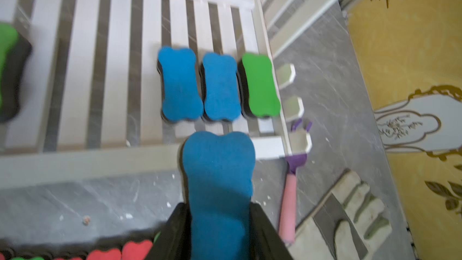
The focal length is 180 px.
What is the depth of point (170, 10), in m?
0.219
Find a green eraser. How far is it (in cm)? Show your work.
Position in the image: (261, 105)
Edge pixels: (254, 54), (263, 117)
Size in pixels = sqrt((263 - 254)**2 + (117 - 54)**2) = 64 px
Actual size ~ 7.1 cm
Depth = focal length * actual size / size in pixels = 180 * 7.1 / 64 = 20.0 cm
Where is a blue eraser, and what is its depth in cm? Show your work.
Position in the image: (182, 102)
Edge pixels: (177, 49), (183, 120)
Size in pixels = sqrt((183 - 177)**2 + (120 - 49)**2) = 71 px
Actual size ~ 6.8 cm
Depth = focal length * actual size / size in pixels = 180 * 6.8 / 71 = 17.2 cm
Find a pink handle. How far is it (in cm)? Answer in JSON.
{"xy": [287, 218], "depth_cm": 31.2}
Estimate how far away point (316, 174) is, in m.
0.378
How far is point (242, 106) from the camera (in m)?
0.197
